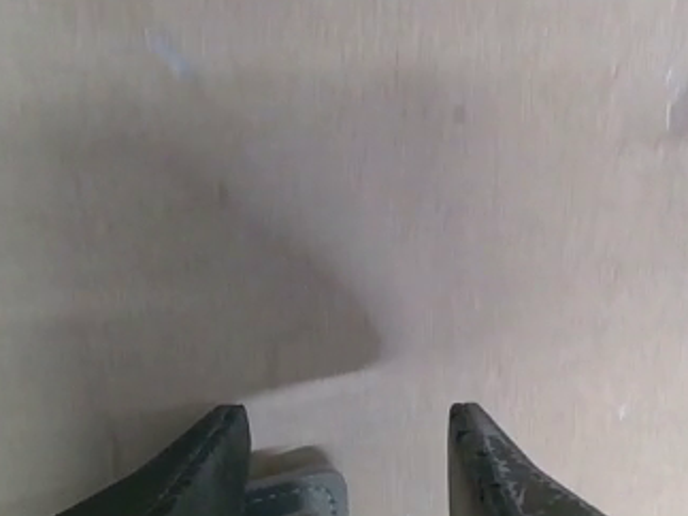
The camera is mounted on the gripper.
How far is the point at (239, 180) to the point at (120, 406)? (Unit: m)
0.043 m.
distance camera the point at (322, 305)
(Unit: m)
0.152 m.
How far away from the viewer does the point at (120, 406) sit? (Unit: m)
0.142 m.
Say the depth of the point at (177, 427). (Unit: m)
0.147 m.
What distance separates the point at (177, 427) from the point at (222, 67)? (Unit: m)
0.063 m.
What's the depth of the point at (222, 67) in this frame? (Unit: m)
0.131 m.
